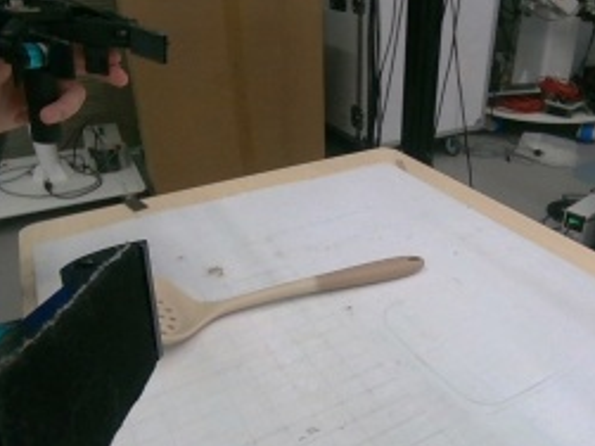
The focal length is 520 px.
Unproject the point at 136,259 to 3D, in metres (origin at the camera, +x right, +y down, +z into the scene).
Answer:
(-0.027, 0.006, 0.091)

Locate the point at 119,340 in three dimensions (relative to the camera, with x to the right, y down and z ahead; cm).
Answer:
(-2.8, 1.9, 8.3)

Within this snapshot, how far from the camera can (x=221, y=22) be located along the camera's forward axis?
1976mm

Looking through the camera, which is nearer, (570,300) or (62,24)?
(62,24)

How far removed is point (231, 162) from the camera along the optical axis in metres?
2.219

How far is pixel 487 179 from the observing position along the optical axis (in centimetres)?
249.1

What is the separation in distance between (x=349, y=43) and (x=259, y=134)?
64.7cm

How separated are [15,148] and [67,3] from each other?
2490 mm

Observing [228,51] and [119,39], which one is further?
[228,51]

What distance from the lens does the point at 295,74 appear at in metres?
2.169

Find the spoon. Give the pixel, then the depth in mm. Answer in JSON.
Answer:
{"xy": [288, 290], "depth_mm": 502}

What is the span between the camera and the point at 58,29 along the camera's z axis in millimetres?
394

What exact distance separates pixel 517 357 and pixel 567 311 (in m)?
0.088

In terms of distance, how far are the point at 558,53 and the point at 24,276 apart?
3.279m

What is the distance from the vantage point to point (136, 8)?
186.5 cm

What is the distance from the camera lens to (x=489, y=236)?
588 millimetres

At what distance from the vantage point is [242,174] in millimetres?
2267

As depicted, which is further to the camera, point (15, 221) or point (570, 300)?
point (15, 221)
